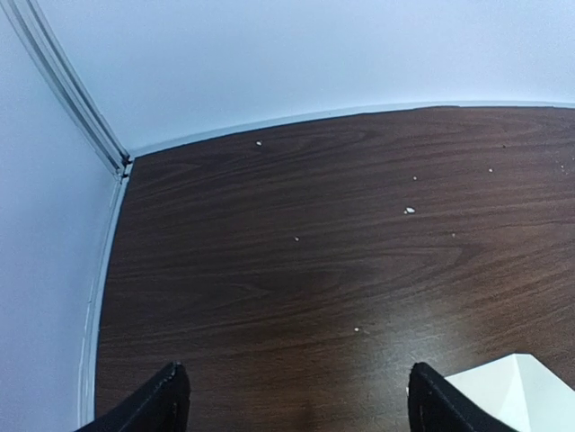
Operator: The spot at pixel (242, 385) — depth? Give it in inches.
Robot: The camera is 9.4 in from the spot at pixel (242, 385).
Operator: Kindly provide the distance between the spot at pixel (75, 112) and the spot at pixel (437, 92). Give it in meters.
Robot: Somewhere around 0.556 m.
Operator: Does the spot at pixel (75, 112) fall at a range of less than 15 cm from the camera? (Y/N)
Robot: N.
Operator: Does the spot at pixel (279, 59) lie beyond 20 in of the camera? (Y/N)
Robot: N.
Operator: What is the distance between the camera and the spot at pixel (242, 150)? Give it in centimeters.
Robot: It's 39.6 cm away.
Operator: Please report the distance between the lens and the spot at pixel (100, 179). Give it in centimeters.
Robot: Approximately 41.1 cm.
